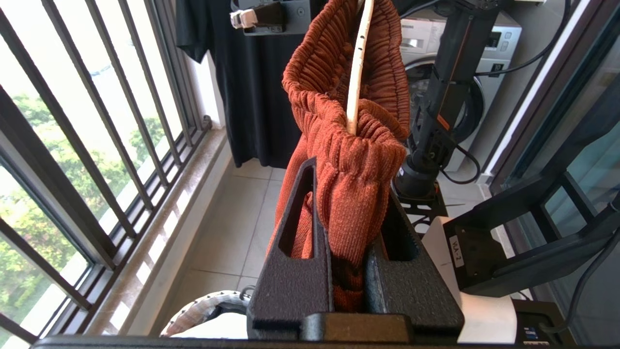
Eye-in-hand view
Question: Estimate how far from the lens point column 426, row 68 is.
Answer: roughly 119.2 centimetres

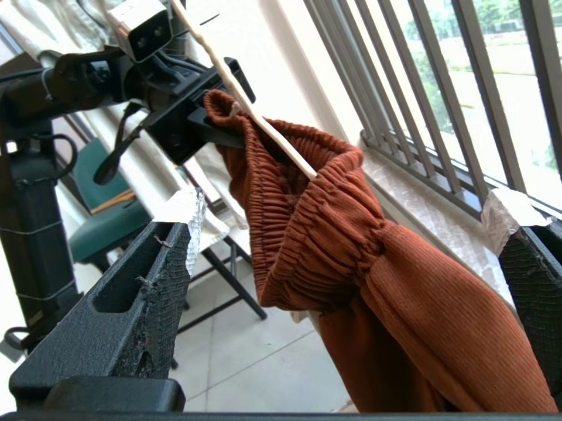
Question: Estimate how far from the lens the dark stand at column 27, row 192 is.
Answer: roughly 48.7 centimetres

